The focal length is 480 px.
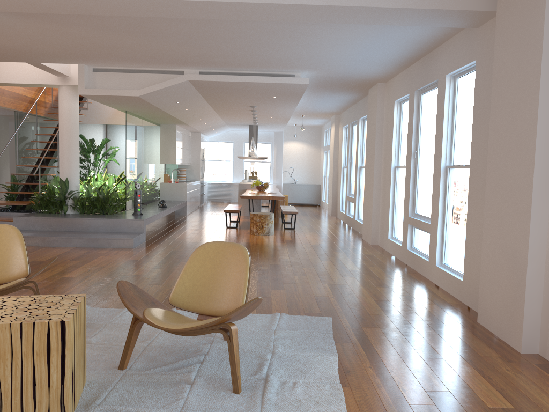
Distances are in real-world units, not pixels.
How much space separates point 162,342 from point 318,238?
5.49 meters

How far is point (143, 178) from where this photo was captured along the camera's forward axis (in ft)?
34.1

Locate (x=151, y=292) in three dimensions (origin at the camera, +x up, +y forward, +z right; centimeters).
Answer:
(-86, 472, -122)

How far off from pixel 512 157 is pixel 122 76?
5.66 meters

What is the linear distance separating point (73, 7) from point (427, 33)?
3.46 metres

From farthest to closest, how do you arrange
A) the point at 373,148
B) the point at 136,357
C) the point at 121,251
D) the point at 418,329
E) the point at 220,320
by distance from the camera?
the point at 373,148, the point at 121,251, the point at 418,329, the point at 136,357, the point at 220,320

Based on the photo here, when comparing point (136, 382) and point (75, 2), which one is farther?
point (75, 2)

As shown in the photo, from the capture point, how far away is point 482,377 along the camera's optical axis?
2956 millimetres

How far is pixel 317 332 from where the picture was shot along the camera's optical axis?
3.65 metres

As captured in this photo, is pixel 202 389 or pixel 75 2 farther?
pixel 75 2

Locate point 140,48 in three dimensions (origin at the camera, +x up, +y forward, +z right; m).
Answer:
(1.97, 5.95, -1.68)

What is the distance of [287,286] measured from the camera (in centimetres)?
512

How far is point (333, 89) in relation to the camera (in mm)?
8659

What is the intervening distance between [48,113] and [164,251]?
573 centimetres

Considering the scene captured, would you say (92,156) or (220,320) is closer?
(220,320)

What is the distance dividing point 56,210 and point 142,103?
2393mm

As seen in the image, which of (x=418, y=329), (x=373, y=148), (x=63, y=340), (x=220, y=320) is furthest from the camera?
(x=373, y=148)

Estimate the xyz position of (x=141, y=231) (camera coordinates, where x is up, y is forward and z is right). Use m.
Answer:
(-0.41, 7.72, -2.16)

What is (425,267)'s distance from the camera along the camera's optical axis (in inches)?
225

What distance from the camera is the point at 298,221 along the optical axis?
11.4 metres

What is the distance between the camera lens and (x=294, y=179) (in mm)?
16398

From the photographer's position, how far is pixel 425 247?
5965 mm

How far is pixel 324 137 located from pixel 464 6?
11.6 meters
